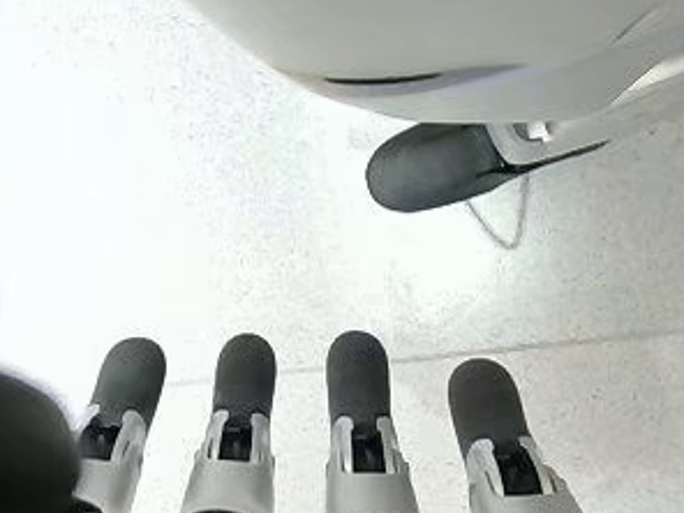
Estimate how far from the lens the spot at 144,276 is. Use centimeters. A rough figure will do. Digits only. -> 56
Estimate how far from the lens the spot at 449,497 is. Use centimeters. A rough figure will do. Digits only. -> 54
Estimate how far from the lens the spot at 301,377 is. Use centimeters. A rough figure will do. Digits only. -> 55
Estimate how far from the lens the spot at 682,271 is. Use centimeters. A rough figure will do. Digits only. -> 49
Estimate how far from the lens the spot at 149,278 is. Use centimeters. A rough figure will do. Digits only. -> 56
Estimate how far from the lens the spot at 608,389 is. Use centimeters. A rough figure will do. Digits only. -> 51
